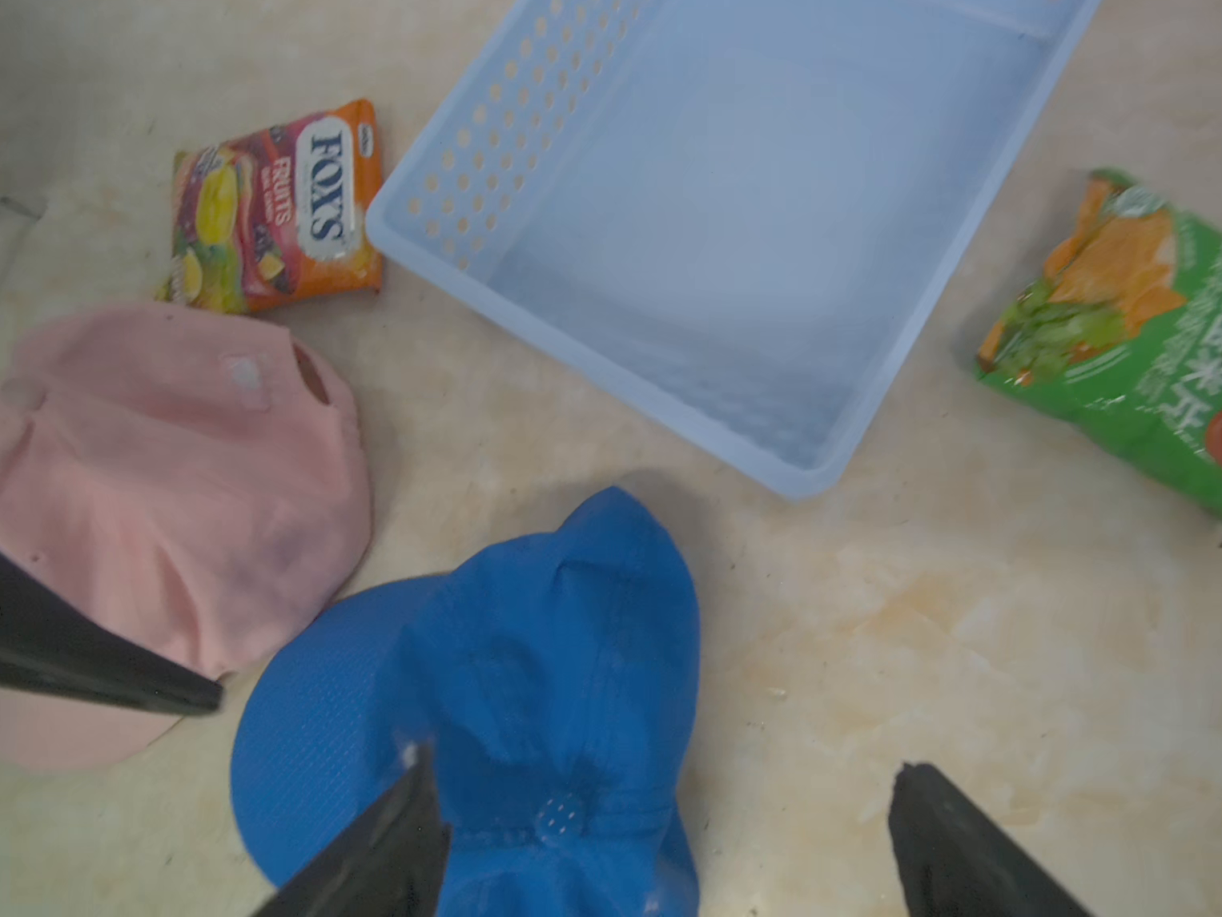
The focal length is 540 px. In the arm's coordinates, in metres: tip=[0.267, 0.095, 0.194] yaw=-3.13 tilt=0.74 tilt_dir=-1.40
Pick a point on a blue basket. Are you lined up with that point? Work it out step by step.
Blue basket: pixel (701, 174)
Spot straight below the gripper: (726, 679)
Gap right in the image ≈ -0.009 m
Gap up in the image ≈ 0.266 m
Image right, in the arm's axes = (cos(yaw), sin(yaw)) = (cos(-3.13), sin(-3.13)) = (-1.000, -0.012)
Image up, in the arm's axes = (-sin(yaw), cos(yaw)) = (0.012, -1.000)
Move = gap right · image right + gap up · image up = -0.009 · (-1.000, -0.012) + 0.266 · (0.012, -1.000) = (0.012, -0.266) m
Goal = tip + move = (0.267, 0.095) + (0.012, -0.266) = (0.279, -0.171) m
Distance to move = √(0.012² + (-0.266)²) = 0.266 m
Lined up (within 0.02 m)? 0.266 ≥ 0.02, so no
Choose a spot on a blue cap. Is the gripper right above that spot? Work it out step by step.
Blue cap: pixel (531, 661)
Spot straight below the gripper: (726, 679)
Gap right in the image ≈ -0.073 m
Gap up in the image ≈ 0.010 m
Image right, in the arm's axes = (cos(yaw), sin(yaw)) = (cos(-3.13), sin(-3.13)) = (-1.000, -0.012)
Image up, in the arm's axes = (-sin(yaw), cos(yaw)) = (0.012, -1.000)
Move = gap right · image right + gap up · image up = -0.073 · (-1.000, -0.012) + 0.010 · (0.012, -1.000) = (0.073, -0.009) m
Goal = tip + move = (0.267, 0.095) + (0.073, -0.009) = (0.340, 0.086) m
Distance to move = √(0.073² + (-0.009)²) = 0.074 m
Lined up (within 0.02 m)? 0.074 ≥ 0.02, so no
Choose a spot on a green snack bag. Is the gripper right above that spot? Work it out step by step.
Green snack bag: pixel (1171, 338)
Spot straight below the gripper: (726, 679)
Gap right in the image ≈ 0.192 m
Gap up in the image ≈ 0.134 m
Image right, in the arm's axes = (cos(yaw), sin(yaw)) = (cos(-3.13), sin(-3.13)) = (-1.000, -0.012)
Image up, in the arm's axes = (-sin(yaw), cos(yaw)) = (0.012, -1.000)
Move = gap right · image right + gap up · image up = 0.192 · (-1.000, -0.012) + 0.134 · (0.012, -1.000) = (-0.190, -0.136) m
Goal = tip + move = (0.267, 0.095) + (-0.190, -0.136) = (0.077, -0.041) m
Distance to move = √((-0.190)² + (-0.136)²) = 0.234 m
Lined up (within 0.02 m)? 0.234 ≥ 0.02, so no
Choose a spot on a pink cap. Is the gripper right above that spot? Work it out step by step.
Pink cap: pixel (162, 471)
Spot straight below the gripper: (726, 679)
Gap right in the image ≈ -0.246 m
Gap up in the image ≈ 0.084 m
Image right, in the arm's axes = (cos(yaw), sin(yaw)) = (cos(-3.13), sin(-3.13)) = (-1.000, -0.012)
Image up, in the arm's axes = (-sin(yaw), cos(yaw)) = (0.012, -1.000)
Move = gap right · image right + gap up · image up = -0.246 · (-1.000, -0.012) + 0.084 · (0.012, -1.000) = (0.247, -0.081) m
Goal = tip + move = (0.267, 0.095) + (0.247, -0.081) = (0.514, 0.014) m
Distance to move = √(0.247² + (-0.081)²) = 0.260 m
Lined up (within 0.02 m)? 0.260 ≥ 0.02, so no
